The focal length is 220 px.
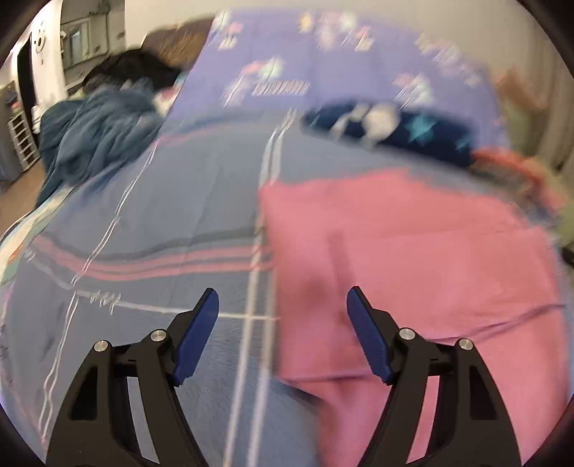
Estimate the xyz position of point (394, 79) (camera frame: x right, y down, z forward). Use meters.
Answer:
(0.390, -0.543, 0.567)

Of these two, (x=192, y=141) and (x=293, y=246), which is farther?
(x=192, y=141)

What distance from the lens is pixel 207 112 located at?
443 millimetres

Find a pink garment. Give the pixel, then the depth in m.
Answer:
(413, 258), 0.145 m

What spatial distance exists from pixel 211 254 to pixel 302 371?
11.2cm

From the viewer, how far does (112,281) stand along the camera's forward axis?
0.197 meters

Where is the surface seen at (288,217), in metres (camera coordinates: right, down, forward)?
(0.003, -0.011, 0.150)

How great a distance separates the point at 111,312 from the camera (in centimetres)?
15.7

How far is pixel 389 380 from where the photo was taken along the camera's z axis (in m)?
0.057

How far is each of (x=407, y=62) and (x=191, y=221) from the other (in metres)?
0.969

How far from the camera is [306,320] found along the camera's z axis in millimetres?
116

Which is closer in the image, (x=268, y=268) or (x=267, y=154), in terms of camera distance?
(x=268, y=268)

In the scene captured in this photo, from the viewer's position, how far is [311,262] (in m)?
0.133

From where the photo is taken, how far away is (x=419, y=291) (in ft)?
0.416

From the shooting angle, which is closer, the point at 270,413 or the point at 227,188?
the point at 270,413

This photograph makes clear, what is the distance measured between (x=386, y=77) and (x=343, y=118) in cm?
46.9

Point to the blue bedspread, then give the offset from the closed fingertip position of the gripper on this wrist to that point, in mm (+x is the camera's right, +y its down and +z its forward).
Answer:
[160, 201], offset (-176, -80, 148)

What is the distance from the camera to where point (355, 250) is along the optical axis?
14.8 centimetres

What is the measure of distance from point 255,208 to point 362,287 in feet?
0.373
